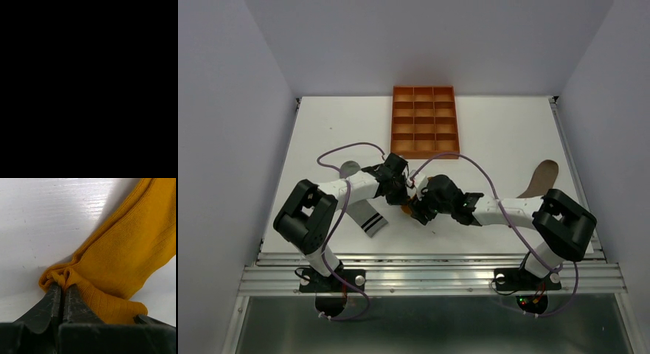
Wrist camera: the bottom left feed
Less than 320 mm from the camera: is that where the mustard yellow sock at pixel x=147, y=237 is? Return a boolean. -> True
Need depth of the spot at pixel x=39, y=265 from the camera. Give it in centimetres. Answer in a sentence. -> The distance between the lens and the spot at pixel x=39, y=265 is 14.0 cm.
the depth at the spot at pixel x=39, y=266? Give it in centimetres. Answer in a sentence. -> From where the picture was taken, the spot at pixel x=39, y=266 is about 14.1 cm away.
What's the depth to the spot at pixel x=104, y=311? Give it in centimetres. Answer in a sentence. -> In camera coordinates, the spot at pixel x=104, y=311 has a depth of 15.5 cm.
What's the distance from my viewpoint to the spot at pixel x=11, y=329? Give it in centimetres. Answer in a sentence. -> The spot at pixel x=11, y=329 has a depth from the camera of 3.4 cm.
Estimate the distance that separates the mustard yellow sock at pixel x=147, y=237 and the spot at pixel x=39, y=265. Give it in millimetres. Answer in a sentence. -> As the crow flies, the mustard yellow sock at pixel x=147, y=237 to the spot at pixel x=39, y=265 is 85 mm.
